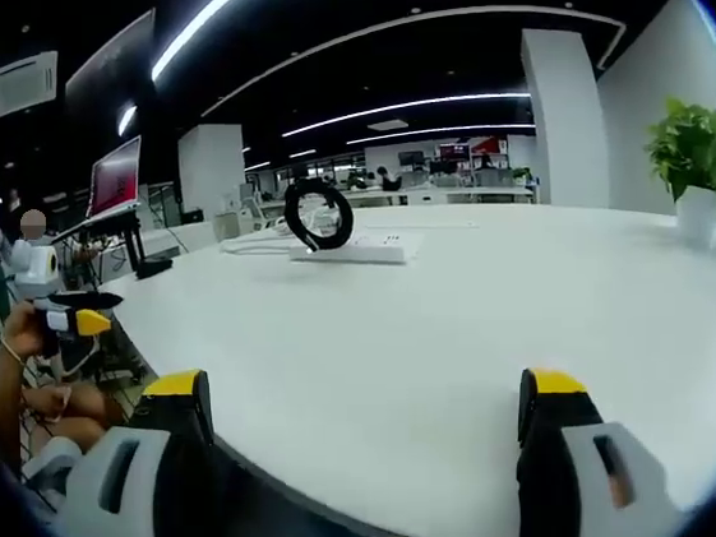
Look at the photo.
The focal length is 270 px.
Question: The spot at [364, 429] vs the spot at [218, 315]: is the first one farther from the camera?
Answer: no

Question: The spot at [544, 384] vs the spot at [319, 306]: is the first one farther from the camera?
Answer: no

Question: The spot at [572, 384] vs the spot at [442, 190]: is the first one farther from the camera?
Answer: no

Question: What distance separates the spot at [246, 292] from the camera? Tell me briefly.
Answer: Around 31.9 centimetres.

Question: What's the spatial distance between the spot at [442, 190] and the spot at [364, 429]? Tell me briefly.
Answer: 257.8 centimetres or so.

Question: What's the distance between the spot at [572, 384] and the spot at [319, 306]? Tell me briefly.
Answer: Straight line: 22.2 centimetres.

